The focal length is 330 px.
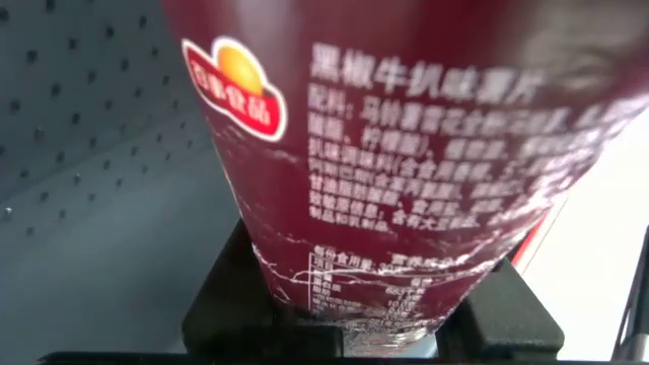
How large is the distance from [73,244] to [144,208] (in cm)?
6.2

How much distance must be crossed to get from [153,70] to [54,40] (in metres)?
0.06

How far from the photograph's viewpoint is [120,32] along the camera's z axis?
225 millimetres

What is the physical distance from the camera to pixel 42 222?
25.4cm

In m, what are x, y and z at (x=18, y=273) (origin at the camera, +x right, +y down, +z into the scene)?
(-0.240, 0.068, 0.258)

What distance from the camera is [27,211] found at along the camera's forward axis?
24.3 cm

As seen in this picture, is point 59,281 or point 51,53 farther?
point 59,281

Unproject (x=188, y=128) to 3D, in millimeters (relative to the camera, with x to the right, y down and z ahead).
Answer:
(-125, -54, 305)

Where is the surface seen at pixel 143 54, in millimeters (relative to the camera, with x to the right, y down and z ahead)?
(-133, -98, 243)

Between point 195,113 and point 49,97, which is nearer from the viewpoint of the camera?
point 49,97

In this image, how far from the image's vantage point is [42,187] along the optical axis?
241 mm

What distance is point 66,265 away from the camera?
0.924 ft

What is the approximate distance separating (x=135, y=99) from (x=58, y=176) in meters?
0.08

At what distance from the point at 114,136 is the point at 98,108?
1.00 inches

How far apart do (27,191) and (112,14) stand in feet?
0.46

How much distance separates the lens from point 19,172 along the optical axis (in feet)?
0.74

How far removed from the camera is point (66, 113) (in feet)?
0.75

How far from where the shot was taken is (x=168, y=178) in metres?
0.32

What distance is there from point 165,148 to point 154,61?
79 mm

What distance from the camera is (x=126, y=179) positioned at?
28.7 cm

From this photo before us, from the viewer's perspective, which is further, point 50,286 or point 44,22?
point 50,286
